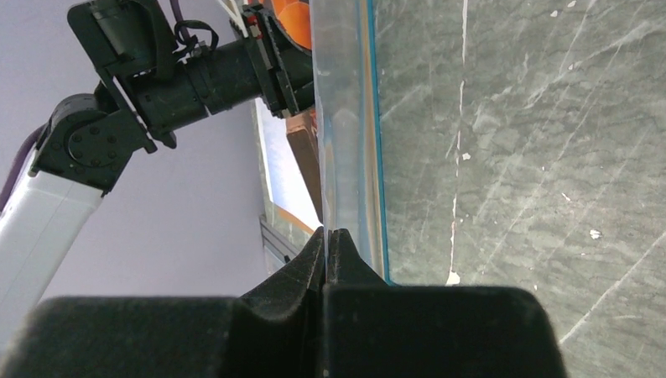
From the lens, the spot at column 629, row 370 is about 0.23 meters away.
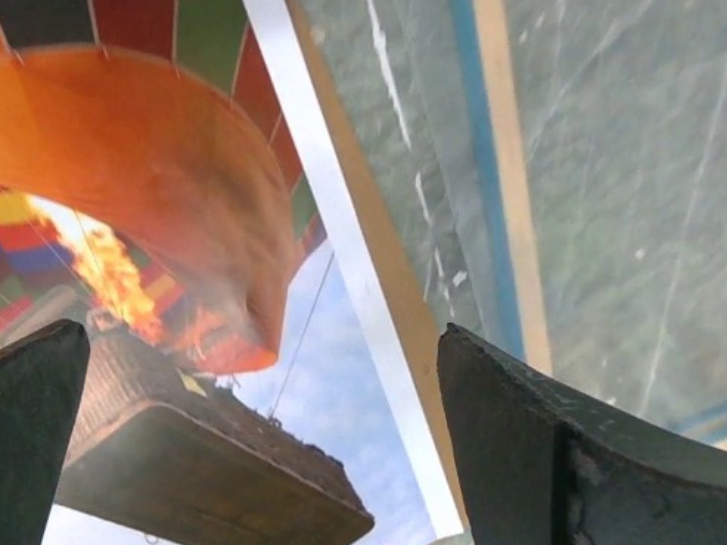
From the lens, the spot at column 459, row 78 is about 0.31 meters away.
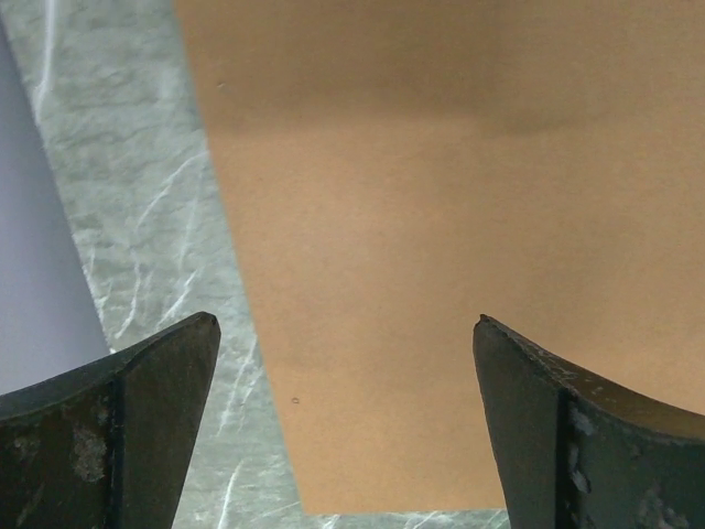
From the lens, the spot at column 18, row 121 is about 0.22 meters away.
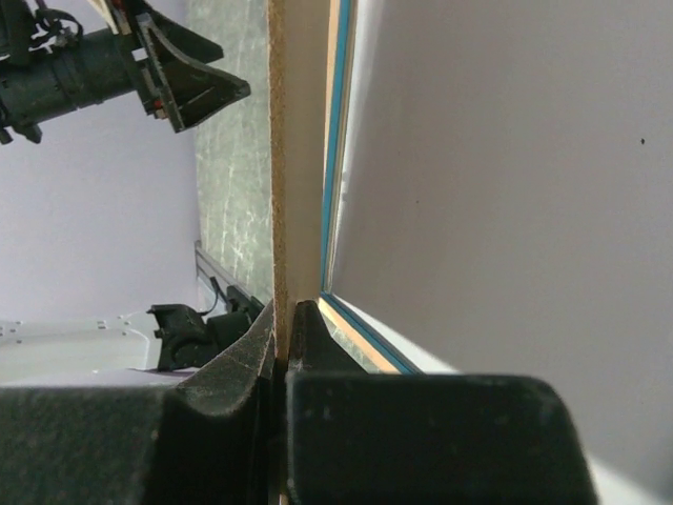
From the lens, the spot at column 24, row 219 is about 0.72 meters away.
